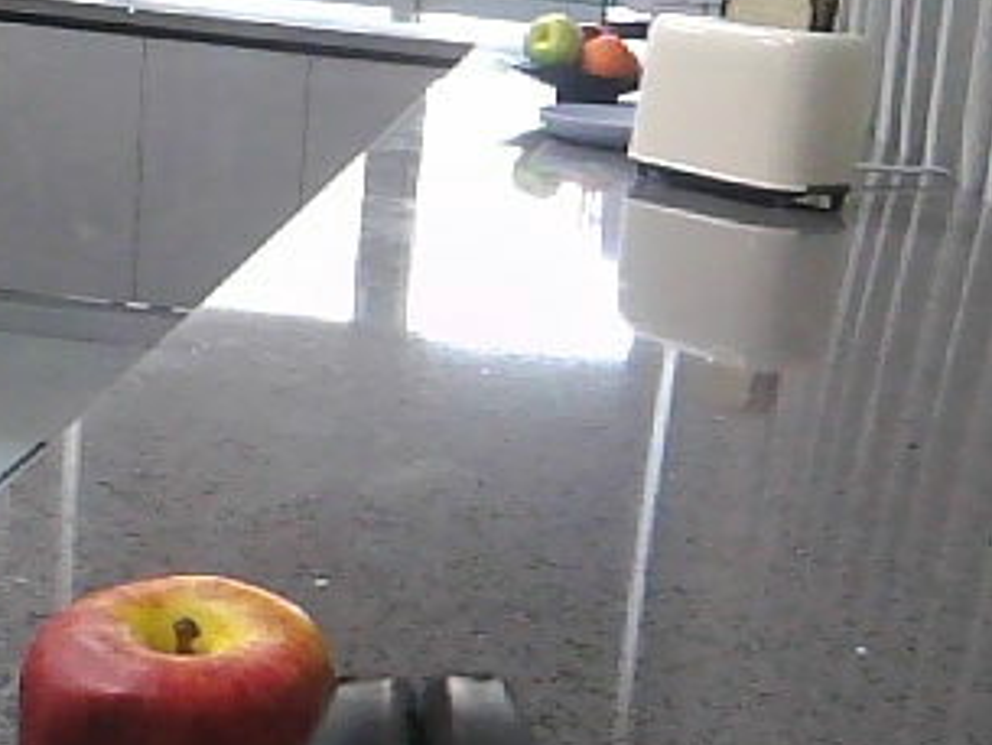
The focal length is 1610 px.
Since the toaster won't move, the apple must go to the right in the image to meet it.
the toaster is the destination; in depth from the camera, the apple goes farther
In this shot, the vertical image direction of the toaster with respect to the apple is up.
